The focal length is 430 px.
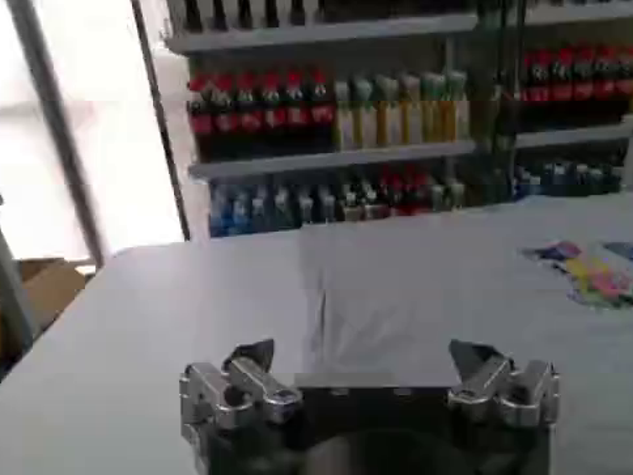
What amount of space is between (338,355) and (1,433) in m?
0.252

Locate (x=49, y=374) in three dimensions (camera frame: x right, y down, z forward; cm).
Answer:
(-22.8, 11.7, 37.6)

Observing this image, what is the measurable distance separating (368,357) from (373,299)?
0.298ft

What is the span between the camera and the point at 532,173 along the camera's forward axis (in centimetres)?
146.6

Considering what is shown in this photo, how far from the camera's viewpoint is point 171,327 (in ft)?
1.393

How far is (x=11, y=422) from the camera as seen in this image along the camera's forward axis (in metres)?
0.328

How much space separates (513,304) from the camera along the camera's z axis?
0.401m

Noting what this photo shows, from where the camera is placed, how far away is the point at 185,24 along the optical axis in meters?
1.224

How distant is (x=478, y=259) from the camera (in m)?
0.489

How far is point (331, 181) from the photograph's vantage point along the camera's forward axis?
62.24 inches

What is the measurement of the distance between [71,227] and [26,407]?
6.426ft

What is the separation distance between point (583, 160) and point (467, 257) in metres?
1.320

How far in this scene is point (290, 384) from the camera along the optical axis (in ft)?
1.098

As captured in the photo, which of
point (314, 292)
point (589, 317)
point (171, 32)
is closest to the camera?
point (589, 317)

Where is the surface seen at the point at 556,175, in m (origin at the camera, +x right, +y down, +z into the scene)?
(0.796, -0.204, 1.388)

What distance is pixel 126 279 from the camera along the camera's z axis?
0.529 meters

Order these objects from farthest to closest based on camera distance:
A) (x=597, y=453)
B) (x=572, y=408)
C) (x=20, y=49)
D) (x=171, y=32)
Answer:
(x=20, y=49) → (x=171, y=32) → (x=572, y=408) → (x=597, y=453)

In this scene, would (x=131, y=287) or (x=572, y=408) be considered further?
(x=131, y=287)

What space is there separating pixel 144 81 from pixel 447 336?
182.4cm

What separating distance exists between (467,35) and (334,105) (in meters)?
0.630

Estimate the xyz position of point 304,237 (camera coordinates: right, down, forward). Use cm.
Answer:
(-1.6, 0.0, 59.4)

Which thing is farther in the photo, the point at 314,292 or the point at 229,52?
the point at 229,52

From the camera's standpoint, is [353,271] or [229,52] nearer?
[353,271]
